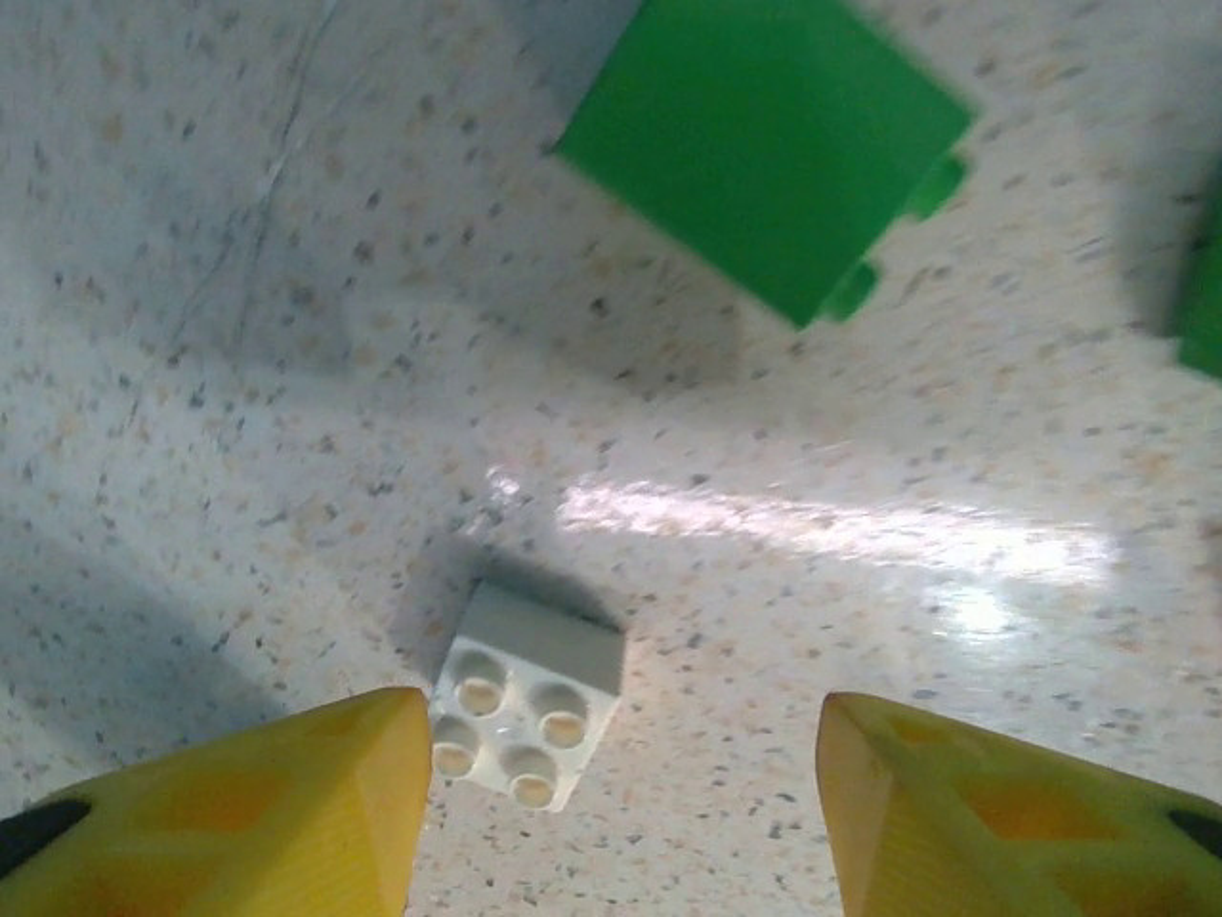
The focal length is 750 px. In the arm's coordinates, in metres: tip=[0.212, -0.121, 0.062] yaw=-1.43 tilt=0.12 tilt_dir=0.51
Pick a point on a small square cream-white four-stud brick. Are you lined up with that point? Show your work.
Small square cream-white four-stud brick: at (526, 700)
Going straight down, the gripper lands at: (635, 542)
Offset right in the image ≈ -0.019 m
Offset up in the image ≈ -0.024 m
Image right, in the arm's axes = (cos(yaw), sin(yaw)) = (cos(-1.43), sin(-1.43)) = (0.140, -0.990)
Image up, in the arm's axes = (-sin(yaw), cos(yaw)) = (0.990, 0.140)
Move = offset right × image right + offset up × image up = -0.019 × (0.140, -0.990) + (-0.024) × (0.990, 0.140) = (-0.026, 0.015) m
Target = tip + move = (0.212, -0.121) + (-0.026, 0.015) = (0.186, -0.106) m
Distance to move = √((-0.026)² + 0.015²) = 0.030 m
Lined up (within 0.02 m)? 0.030 ≥ 0.02, so no
